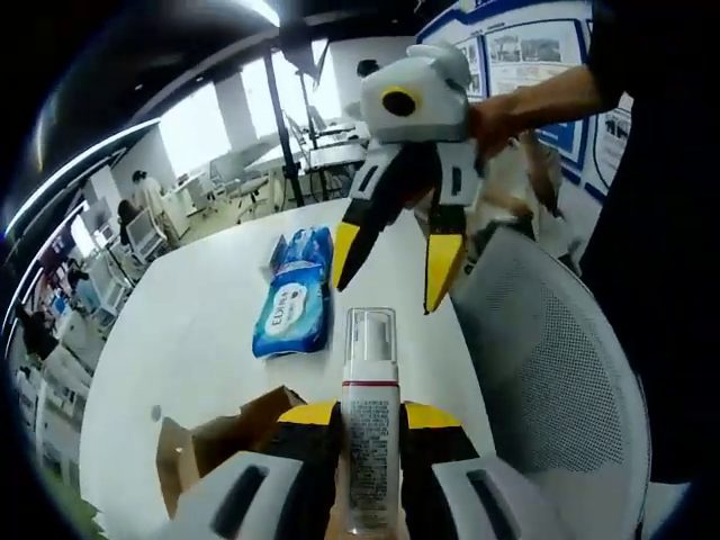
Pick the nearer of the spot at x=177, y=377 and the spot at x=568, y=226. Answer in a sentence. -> The spot at x=177, y=377 is the nearer one.
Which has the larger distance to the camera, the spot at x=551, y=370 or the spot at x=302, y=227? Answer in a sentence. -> The spot at x=302, y=227 is farther.
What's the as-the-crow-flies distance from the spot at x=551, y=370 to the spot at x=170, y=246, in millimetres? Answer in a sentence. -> I get 3781 millimetres.
